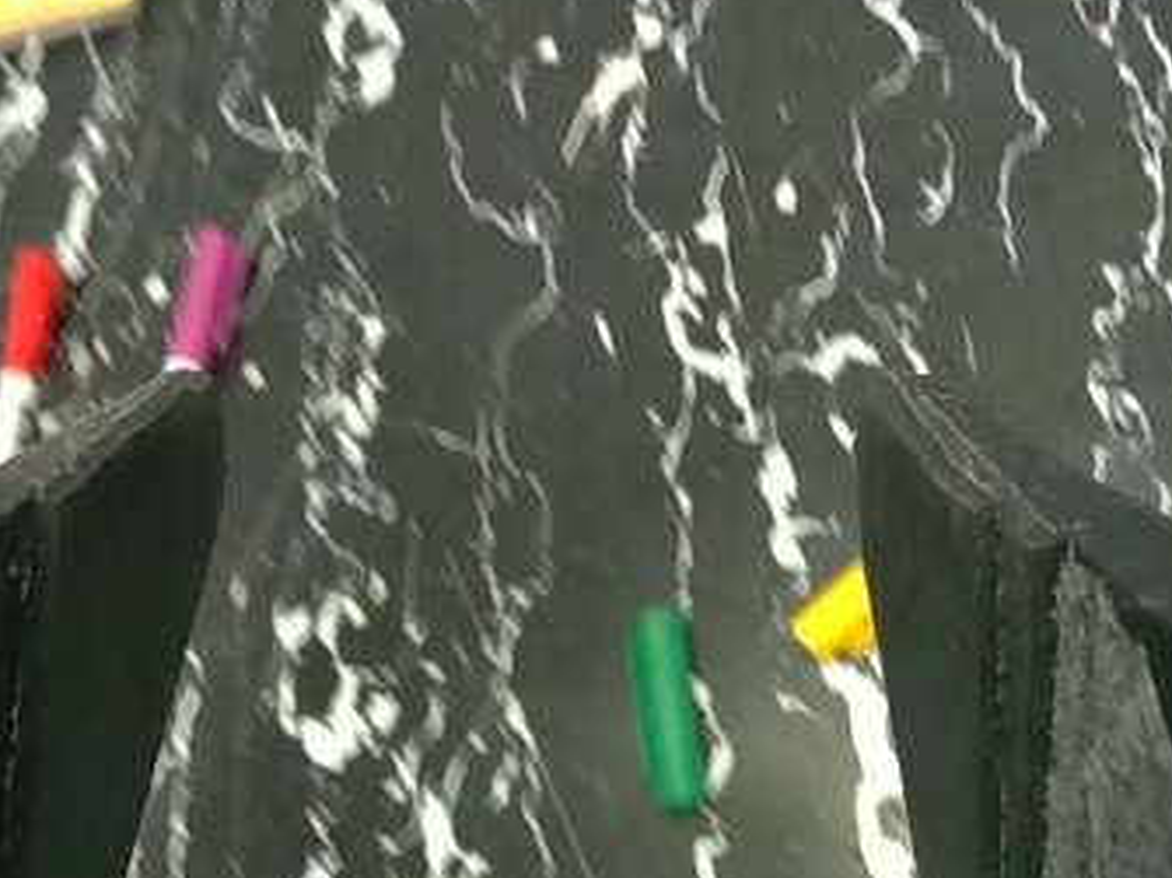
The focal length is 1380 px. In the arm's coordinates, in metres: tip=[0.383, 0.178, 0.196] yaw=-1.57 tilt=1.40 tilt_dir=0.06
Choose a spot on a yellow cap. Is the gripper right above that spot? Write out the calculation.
Yellow cap: pixel (837, 617)
Going straight down, the gripper lands at: (826, 707)
Error right in the image ≈ 0.006 m
Error up in the image ≈ 0.016 m
Image right, in the arm's axes = (cos(yaw), sin(yaw)) = (cos(-1.57), sin(-1.57)) = (0.001, -1.000)
Image up, in the arm's axes = (-sin(yaw), cos(yaw)) = (1.000, 0.001)
Move = error right * image right + error up * image up = 0.006 * (0.001, -1.000) + 0.016 * (1.000, 0.001) = (0.016, -0.006) m
Goal = tip + move = (0.383, 0.178) + (0.016, -0.006) = (0.399, 0.172) m
Distance to move = sqrt(0.016^2 + (-0.006)^2) = 0.017 m
Lined up (within 0.02 m)? 0.017 < 0.02, so yes
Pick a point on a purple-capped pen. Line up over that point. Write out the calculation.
Purple-capped pen: pixel (208, 309)
Going straight down, the gripper lands at: (826, 707)
Error right in the image ≈ -0.162 m
Error up in the image ≈ 0.116 m
Image right, in the arm's axes = (cos(yaw), sin(yaw)) = (cos(-1.57), sin(-1.57)) = (0.001, -1.000)
Image up, in the arm's axes = (-sin(yaw), cos(yaw)) = (1.000, 0.001)
Move = error right * image right + error up * image up = -0.162 * (0.001, -1.000) + 0.116 * (1.000, 0.001) = (0.116, 0.162) m
Goal = tip + move = (0.383, 0.178) + (0.116, 0.162) = (0.499, 0.340) m
Distance to move = sqrt(0.116^2 + 0.162^2) = 0.199 m
Lined up before moving (within 0.02 m)? 0.199 >= 0.02, so no
